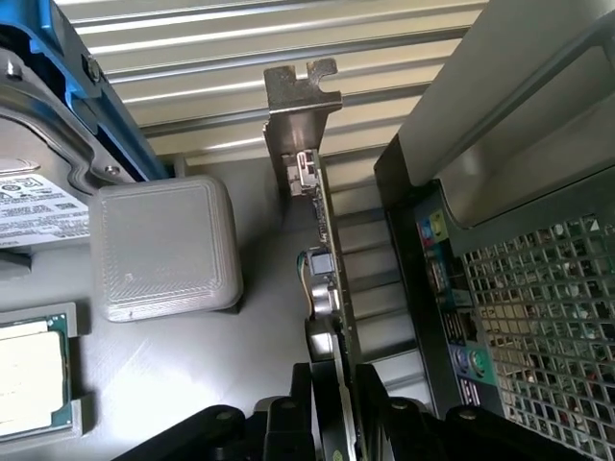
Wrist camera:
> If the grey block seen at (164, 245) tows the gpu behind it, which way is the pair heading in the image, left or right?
Left
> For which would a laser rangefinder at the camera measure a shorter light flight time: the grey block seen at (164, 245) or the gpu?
The grey block
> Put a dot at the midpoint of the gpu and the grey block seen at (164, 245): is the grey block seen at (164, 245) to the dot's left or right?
Left
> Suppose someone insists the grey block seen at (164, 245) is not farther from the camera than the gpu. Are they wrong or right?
Right
